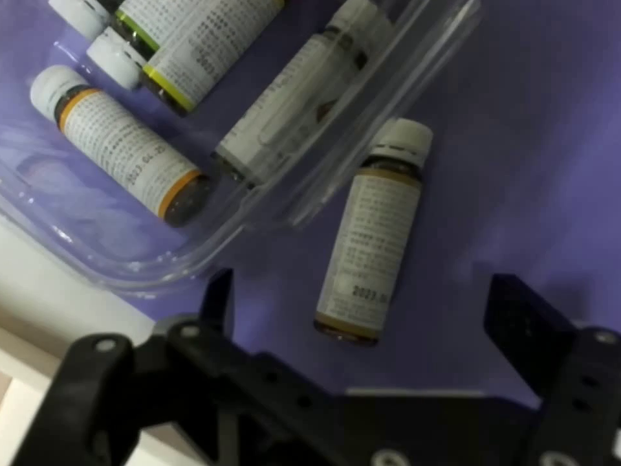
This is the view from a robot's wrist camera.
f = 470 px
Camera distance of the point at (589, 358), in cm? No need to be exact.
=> around 11 cm
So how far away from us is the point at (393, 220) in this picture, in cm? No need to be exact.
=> around 16 cm
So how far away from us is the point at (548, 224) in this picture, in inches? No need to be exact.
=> around 7 in
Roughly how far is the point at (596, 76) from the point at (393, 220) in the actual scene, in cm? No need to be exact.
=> around 9 cm
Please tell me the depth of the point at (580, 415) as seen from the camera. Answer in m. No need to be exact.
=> around 0.09 m
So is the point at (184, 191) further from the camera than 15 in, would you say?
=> no
